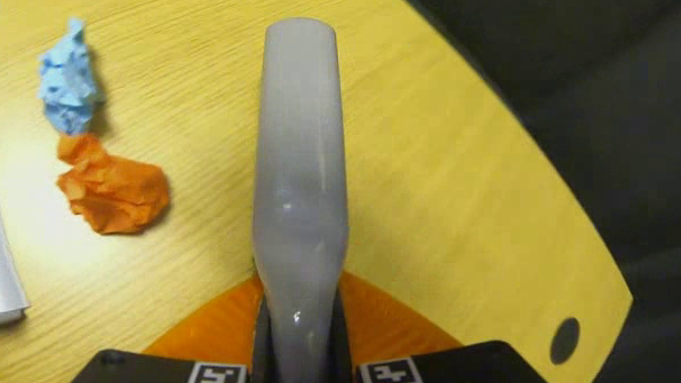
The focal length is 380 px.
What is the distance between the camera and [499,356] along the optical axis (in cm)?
7.6

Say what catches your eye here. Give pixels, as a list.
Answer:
- broom (301, 153)

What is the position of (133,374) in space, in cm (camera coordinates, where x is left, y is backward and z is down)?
(4.4, -6.5, 5.2)

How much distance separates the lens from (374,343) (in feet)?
0.307

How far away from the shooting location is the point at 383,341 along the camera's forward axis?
9.4 cm

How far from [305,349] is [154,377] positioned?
4.6 cm

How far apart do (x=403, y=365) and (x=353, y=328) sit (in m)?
0.026

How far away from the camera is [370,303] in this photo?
11.5cm

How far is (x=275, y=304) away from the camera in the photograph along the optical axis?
10.6 cm

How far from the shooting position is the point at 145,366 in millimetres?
69

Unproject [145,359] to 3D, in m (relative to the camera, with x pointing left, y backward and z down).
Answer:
(0.044, -0.072, 0.050)

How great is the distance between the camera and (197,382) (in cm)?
6.8

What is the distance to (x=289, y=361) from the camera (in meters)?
0.100
